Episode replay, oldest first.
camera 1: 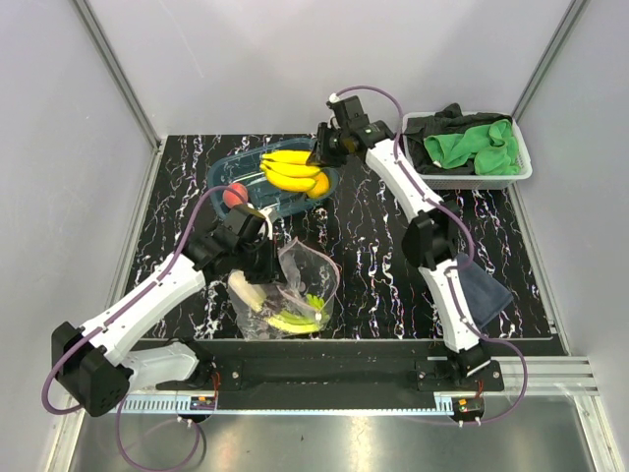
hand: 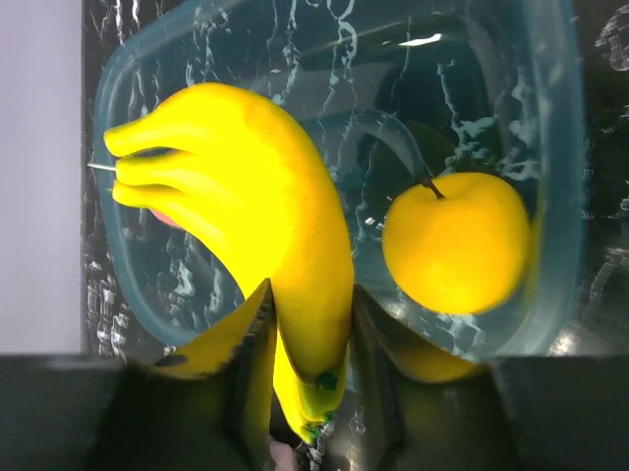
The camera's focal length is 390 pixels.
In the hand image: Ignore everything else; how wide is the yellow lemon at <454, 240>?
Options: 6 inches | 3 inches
3 inches

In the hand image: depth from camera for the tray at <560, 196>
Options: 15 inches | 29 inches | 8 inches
8 inches

